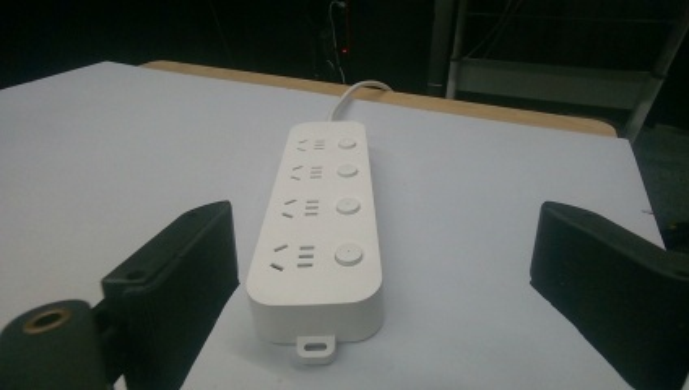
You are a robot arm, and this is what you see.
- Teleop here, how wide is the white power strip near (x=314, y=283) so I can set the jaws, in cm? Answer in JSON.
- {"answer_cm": 6.6}
